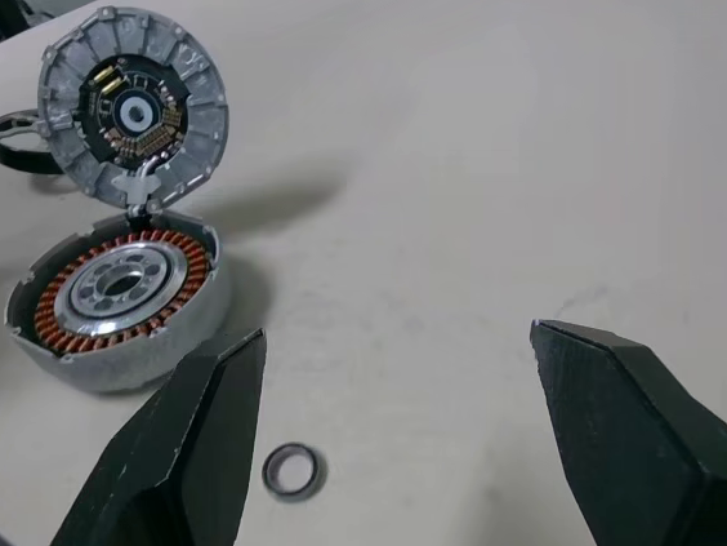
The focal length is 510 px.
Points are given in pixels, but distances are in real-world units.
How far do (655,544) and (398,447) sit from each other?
113 mm

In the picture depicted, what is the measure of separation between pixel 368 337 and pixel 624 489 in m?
0.14

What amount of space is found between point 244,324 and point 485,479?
119 millimetres

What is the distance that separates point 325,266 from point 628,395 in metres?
0.18

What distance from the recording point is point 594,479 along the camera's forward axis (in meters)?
0.08

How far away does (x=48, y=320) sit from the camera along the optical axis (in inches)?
8.18

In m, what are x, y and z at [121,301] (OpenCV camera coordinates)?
(-0.103, 0.012, 0.211)

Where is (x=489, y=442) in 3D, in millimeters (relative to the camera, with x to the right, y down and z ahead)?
(42, 57, 172)

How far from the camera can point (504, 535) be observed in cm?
15.0

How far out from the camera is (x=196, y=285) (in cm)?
21.4

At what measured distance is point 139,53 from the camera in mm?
232

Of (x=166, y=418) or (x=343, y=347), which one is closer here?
(x=166, y=418)

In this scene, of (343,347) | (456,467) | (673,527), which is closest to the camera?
(673,527)

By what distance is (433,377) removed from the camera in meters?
0.19

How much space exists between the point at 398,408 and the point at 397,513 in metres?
0.04

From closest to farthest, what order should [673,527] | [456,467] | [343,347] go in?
1. [673,527]
2. [456,467]
3. [343,347]

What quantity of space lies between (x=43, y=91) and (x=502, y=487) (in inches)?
10.22

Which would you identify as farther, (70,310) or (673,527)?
(70,310)

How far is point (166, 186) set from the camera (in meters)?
0.24

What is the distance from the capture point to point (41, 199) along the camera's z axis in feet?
1.05

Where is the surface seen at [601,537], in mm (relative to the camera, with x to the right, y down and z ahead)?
(37, 41, 79)

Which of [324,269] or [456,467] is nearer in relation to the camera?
[456,467]

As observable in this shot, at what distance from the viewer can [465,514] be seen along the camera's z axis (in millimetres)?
155
